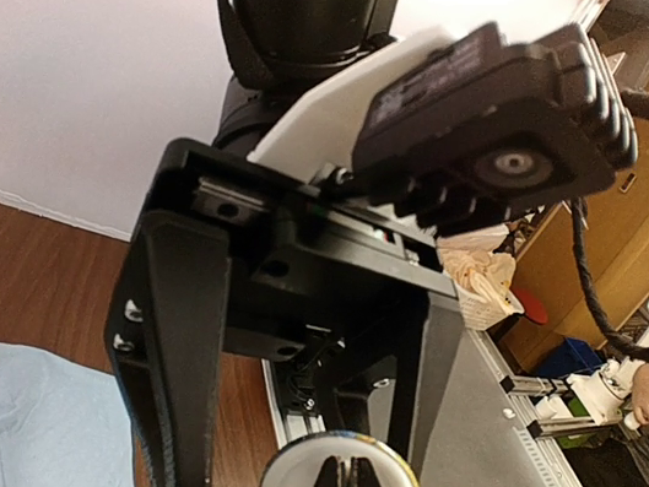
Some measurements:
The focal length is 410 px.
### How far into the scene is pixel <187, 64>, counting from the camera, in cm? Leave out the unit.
49.3

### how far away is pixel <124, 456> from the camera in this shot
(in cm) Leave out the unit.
30.2

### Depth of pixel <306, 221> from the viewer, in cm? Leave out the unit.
10.8

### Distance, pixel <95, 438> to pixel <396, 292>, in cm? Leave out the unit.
32.6

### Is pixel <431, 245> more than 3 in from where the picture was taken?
yes

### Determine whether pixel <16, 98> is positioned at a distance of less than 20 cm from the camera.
no

